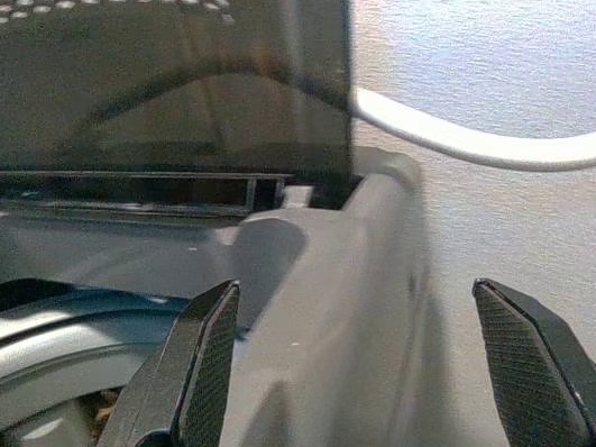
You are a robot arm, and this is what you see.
The point at column 524, row 27 sits 36.1cm from the camera.
Between the point at column 524, row 27 and the point at column 365, row 258, the distance is 27.7cm.
The depth offset of the point at column 283, row 64 relative to the point at column 365, row 258 is 6.2cm.
The camera depth at the point at column 550, row 265 is 42.0cm.
The point at column 176, row 67 lies at roughly 30.2cm from the camera.
